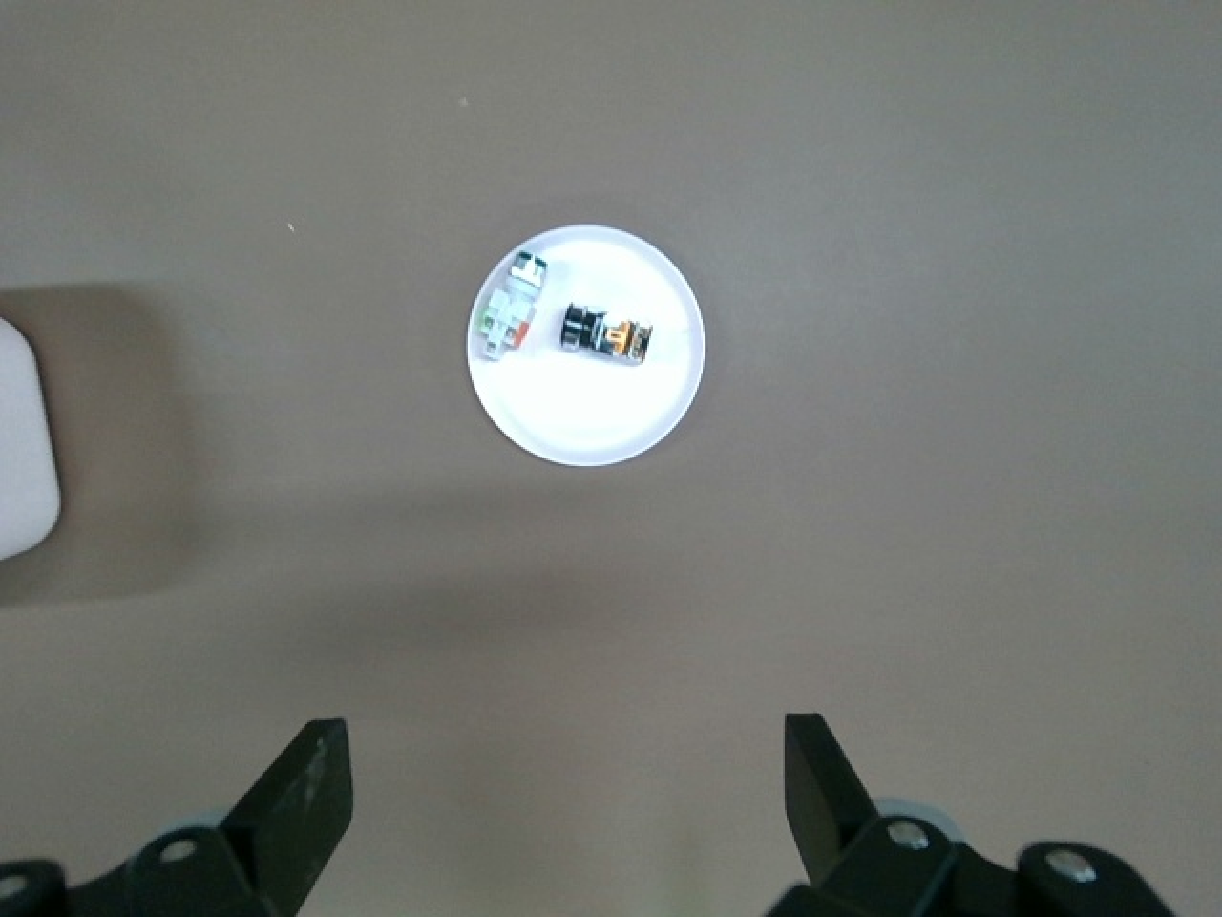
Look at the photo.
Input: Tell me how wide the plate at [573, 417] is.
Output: 18.5 centimeters.
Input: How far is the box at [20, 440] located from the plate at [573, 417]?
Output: 42.1 centimeters.
